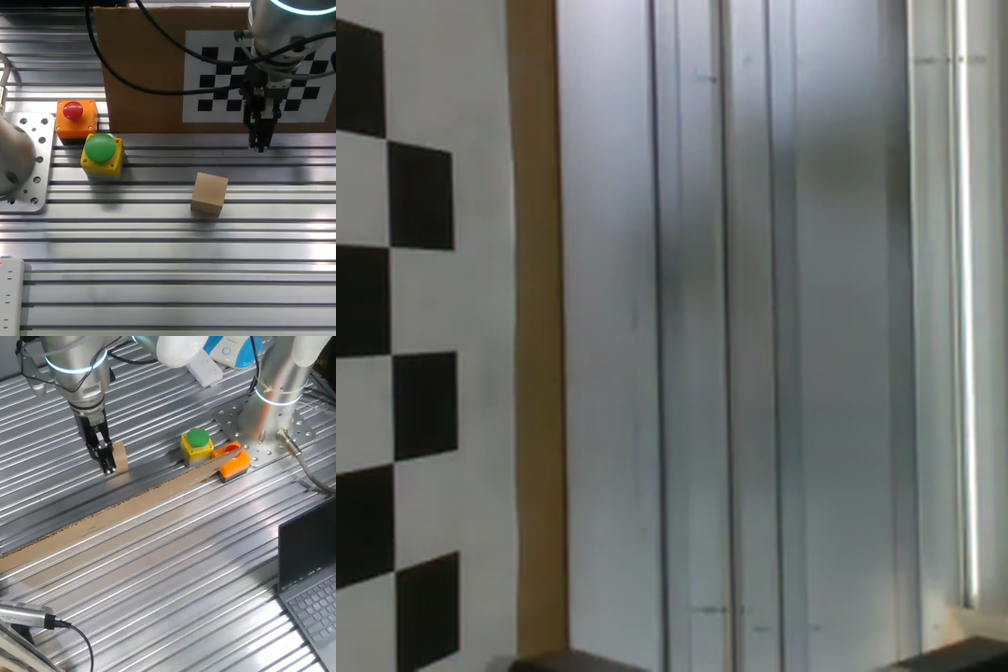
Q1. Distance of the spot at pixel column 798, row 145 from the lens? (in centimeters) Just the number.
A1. 42.4

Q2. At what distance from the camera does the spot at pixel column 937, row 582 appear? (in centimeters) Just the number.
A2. 42.4

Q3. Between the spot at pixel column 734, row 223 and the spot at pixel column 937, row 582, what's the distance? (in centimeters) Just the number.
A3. 14.0

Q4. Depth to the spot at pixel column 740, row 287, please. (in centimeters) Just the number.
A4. 42.7

